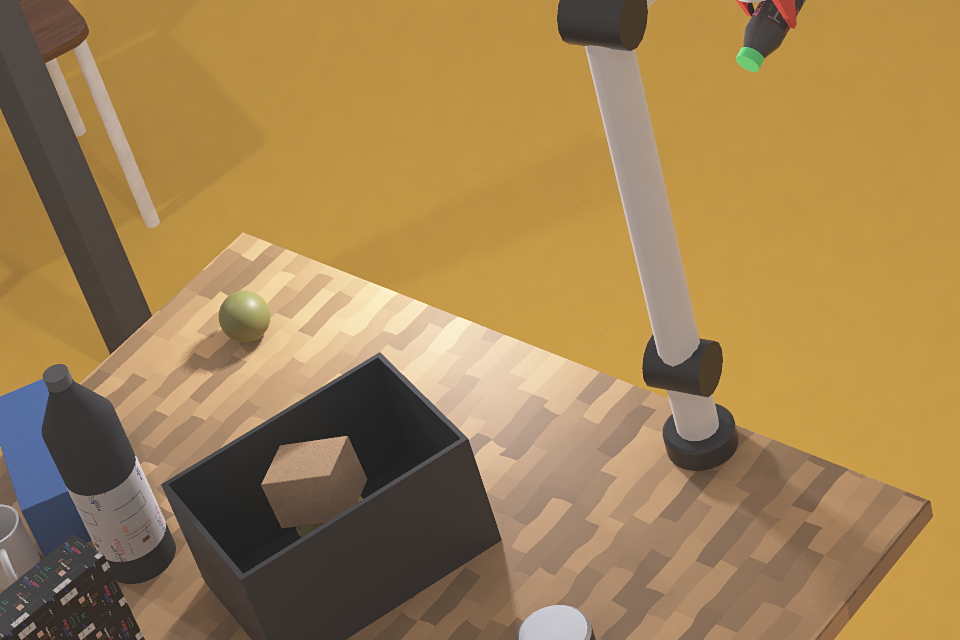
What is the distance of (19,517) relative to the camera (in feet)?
10.262

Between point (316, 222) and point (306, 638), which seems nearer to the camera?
point (306, 638)

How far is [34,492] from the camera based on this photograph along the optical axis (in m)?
3.131

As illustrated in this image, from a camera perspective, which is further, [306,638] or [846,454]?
[846,454]

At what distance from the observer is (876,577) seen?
2.869 metres

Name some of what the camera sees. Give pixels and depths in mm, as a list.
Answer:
- box [313,481]: 2928 mm
- mug [14,547]: 3115 mm

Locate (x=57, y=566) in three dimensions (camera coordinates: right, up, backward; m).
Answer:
(-0.449, -0.262, -2.766)

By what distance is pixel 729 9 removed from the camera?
16.321ft

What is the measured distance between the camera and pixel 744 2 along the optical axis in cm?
302.3

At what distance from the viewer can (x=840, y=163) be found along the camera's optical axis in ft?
14.985

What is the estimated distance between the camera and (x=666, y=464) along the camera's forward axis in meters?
3.049

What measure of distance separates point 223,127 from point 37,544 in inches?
78.21

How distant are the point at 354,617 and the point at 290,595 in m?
0.103

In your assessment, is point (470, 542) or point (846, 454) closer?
point (470, 542)

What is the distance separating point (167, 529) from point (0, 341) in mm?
1718

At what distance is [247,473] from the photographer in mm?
3024

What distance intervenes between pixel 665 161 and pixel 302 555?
1.975 m

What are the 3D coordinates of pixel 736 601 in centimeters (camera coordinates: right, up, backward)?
(28.3, -31.0, -287.0)
